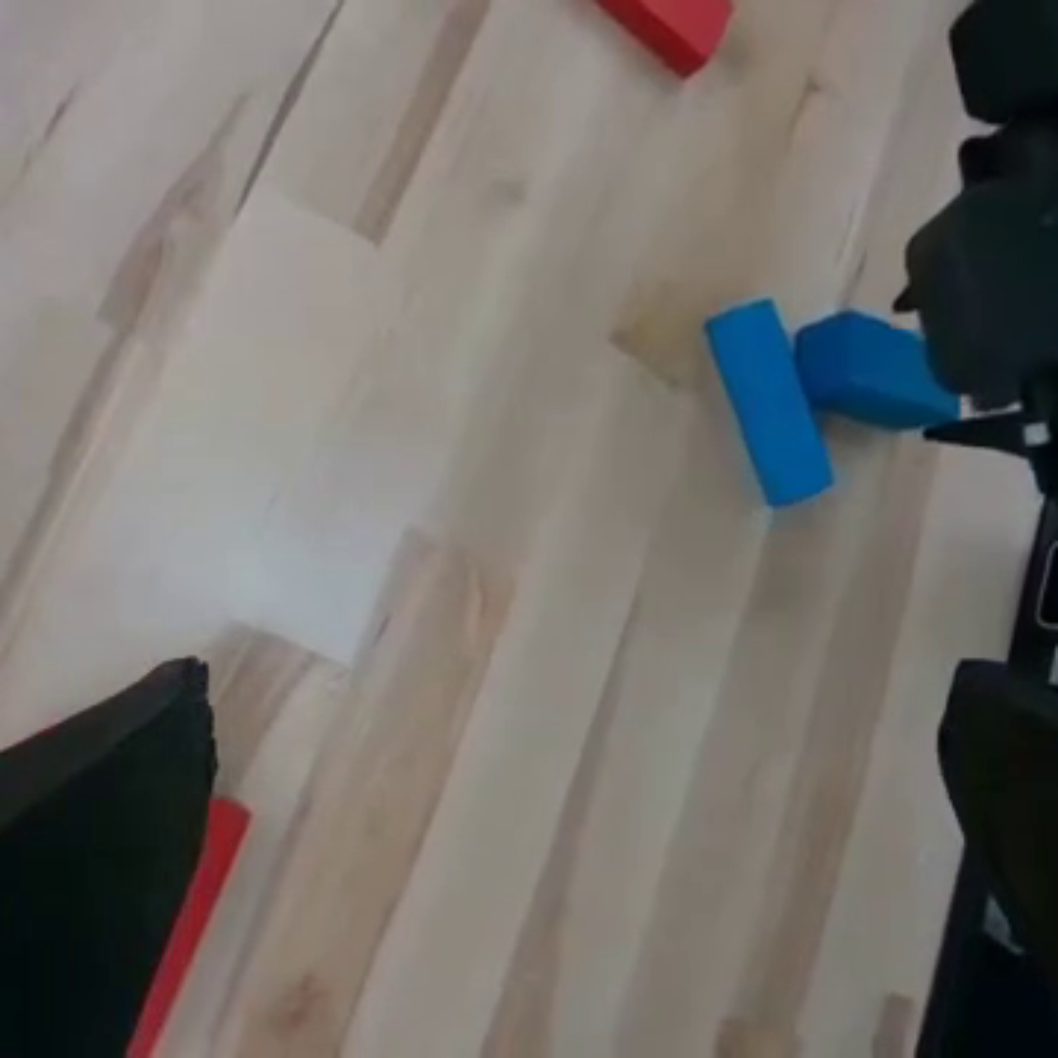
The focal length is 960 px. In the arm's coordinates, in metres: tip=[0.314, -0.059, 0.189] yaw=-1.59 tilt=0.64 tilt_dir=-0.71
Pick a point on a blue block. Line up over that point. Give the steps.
Blue block: pixel (747, 336)
Spot straight below the gripper: (257, 677)
Offset right in the image ≈ 0.174 m
Offset up in the image ≈ 0.125 m
Image right, in the arm's axes = (cos(yaw), sin(yaw)) = (cos(-1.59), sin(-1.59)) = (-0.019, -1.000)
Image up, in the arm's axes = (-sin(yaw), cos(yaw)) = (1.000, -0.019)
Move = offset right × image right + offset up × image up = 0.174 × (-0.019, -1.000) + 0.125 × (1.000, -0.019) = (0.122, -0.176) m
New position = tip + move = (0.314, -0.059) + (0.122, -0.176) = (0.436, -0.235) m
Length of the move = √(0.122² + (-0.176)²) = 0.214 m
Lined up already (within 0.02 m)? 0.214 ≥ 0.02, so no
